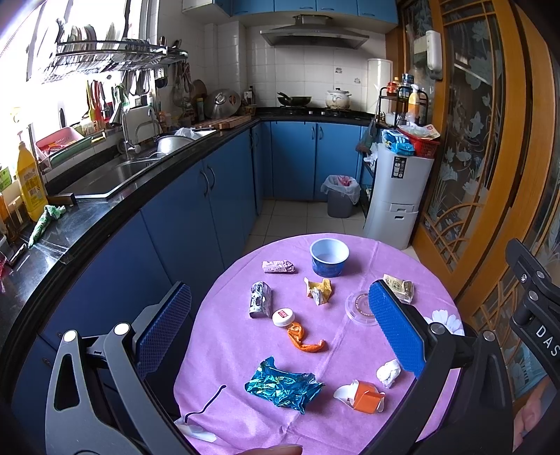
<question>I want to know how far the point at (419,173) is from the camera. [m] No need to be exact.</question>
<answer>1.05</answer>
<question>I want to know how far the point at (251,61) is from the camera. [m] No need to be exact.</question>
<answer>1.65</answer>
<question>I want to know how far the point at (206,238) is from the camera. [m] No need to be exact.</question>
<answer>0.82</answer>
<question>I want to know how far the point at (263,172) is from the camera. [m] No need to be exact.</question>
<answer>1.80</answer>
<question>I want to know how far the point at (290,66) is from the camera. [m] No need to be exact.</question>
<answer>1.67</answer>
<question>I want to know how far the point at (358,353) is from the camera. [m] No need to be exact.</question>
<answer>0.30</answer>
